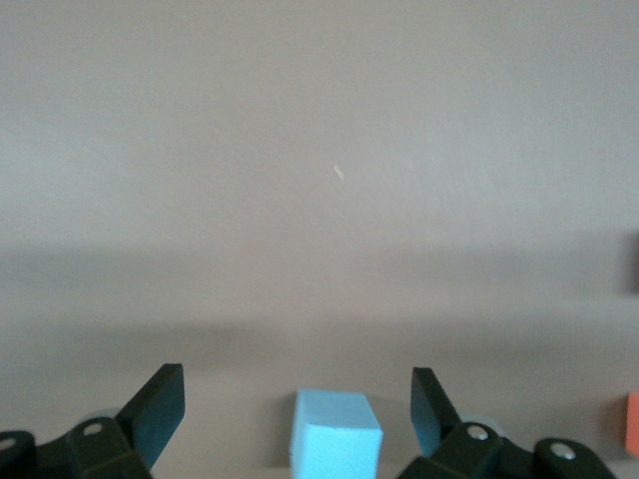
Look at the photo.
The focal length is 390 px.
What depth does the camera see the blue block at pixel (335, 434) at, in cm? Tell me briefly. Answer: 26.3cm or so.
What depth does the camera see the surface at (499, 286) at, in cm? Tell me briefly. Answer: 35.0cm or so.
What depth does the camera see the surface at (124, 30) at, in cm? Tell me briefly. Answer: 29.6cm or so.
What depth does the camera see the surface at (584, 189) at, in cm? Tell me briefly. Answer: 35.4cm or so.
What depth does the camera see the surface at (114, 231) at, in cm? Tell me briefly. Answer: 30.6cm or so.
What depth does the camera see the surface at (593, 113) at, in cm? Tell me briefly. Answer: 35.0cm or so.
